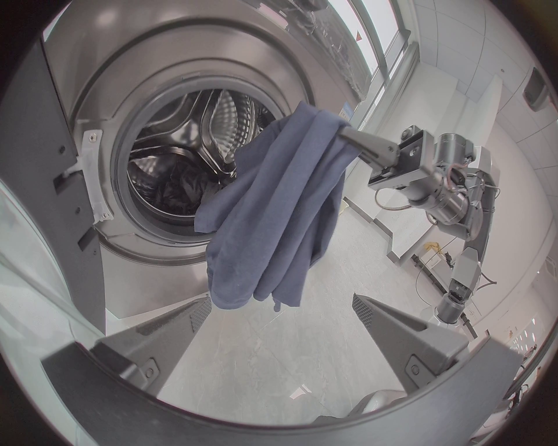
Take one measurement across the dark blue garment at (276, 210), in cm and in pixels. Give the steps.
True size ≈ 15.6 cm
Opposite edges: (226, 186), (330, 237)
Size in the image = √((330 − 226)² + (237 − 186)²) = 116 px
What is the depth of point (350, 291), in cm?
85.4
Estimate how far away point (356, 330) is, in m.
0.637
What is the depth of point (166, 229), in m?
0.252
